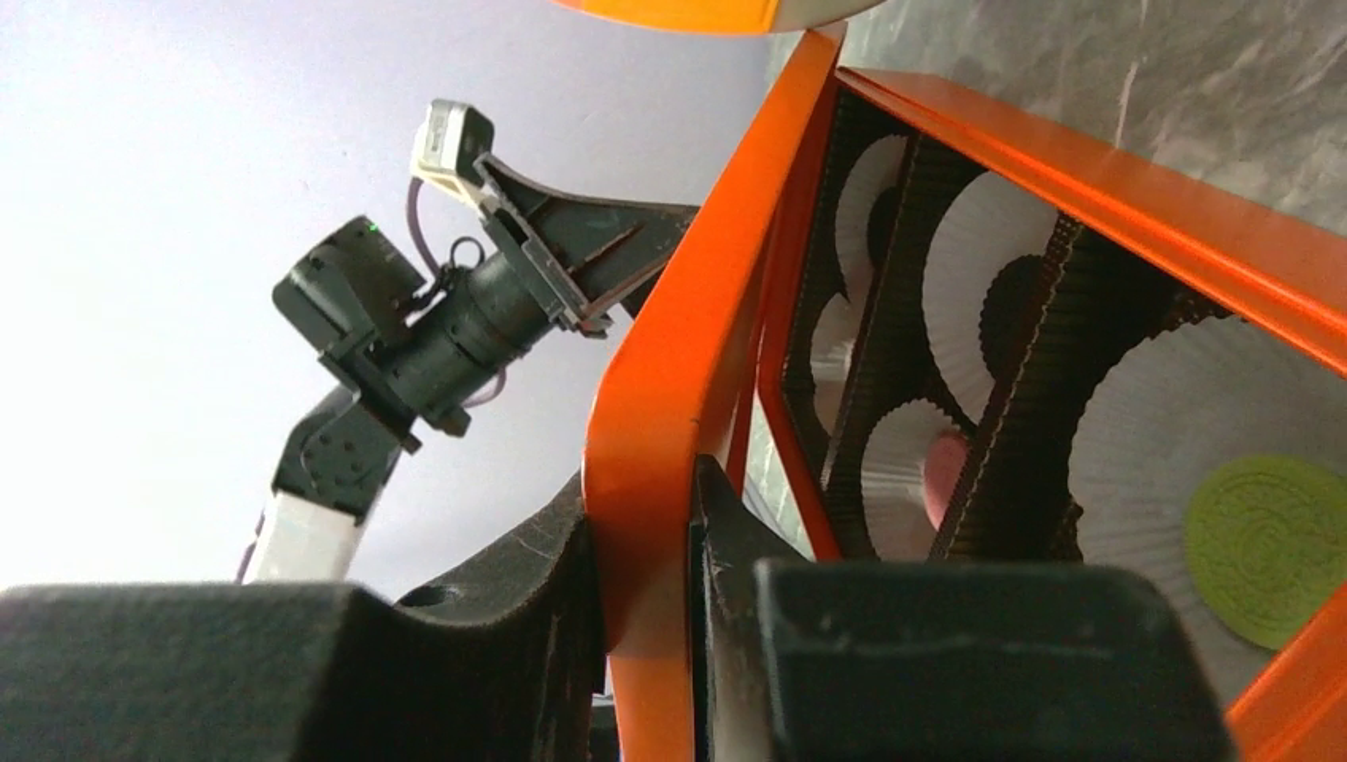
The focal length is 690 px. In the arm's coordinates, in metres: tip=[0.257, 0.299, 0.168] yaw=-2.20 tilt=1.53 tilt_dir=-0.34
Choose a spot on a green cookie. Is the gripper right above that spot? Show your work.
Green cookie: at (1265, 524)
Going straight down, the gripper lands at: (1243, 486)
Offset right in the image ≈ 0.001 m
Offset up in the image ≈ -0.009 m
Image right, in the arm's axes = (cos(yaw), sin(yaw)) = (cos(-2.20), sin(-2.20)) = (-0.589, -0.808)
Image up, in the arm's axes = (-sin(yaw), cos(yaw)) = (0.808, -0.589)
Move = offset right × image right + offset up × image up = 0.001 × (-0.589, -0.808) + (-0.009) × (0.808, -0.589) = (-0.008, 0.004) m
Target = tip + move = (0.257, 0.299) + (-0.008, 0.004) = (0.249, 0.303) m
Length of the move = √((-0.008)² + 0.004²) = 0.009 m
Lined up (within 0.02 m)? 0.009 < 0.02, so yes
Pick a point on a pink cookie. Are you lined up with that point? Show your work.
Pink cookie: at (947, 456)
Going straight down, the gripper lands at: (1243, 486)
Offset right in the image ≈ -0.128 m
Offset up in the image ≈ 0.047 m
Image right, in the arm's axes = (cos(yaw), sin(yaw)) = (cos(-2.20), sin(-2.20)) = (-0.589, -0.808)
Image up, in the arm's axes = (-sin(yaw), cos(yaw)) = (0.808, -0.589)
Move = offset right × image right + offset up × image up = -0.128 × (-0.589, -0.808) + 0.047 × (0.808, -0.589) = (0.113, 0.076) m
Target = tip + move = (0.257, 0.299) + (0.113, 0.076) = (0.370, 0.375) m
Length of the move = √(0.113² + 0.076²) = 0.136 m
Lined up (within 0.02 m)? 0.136 ≥ 0.02, so no
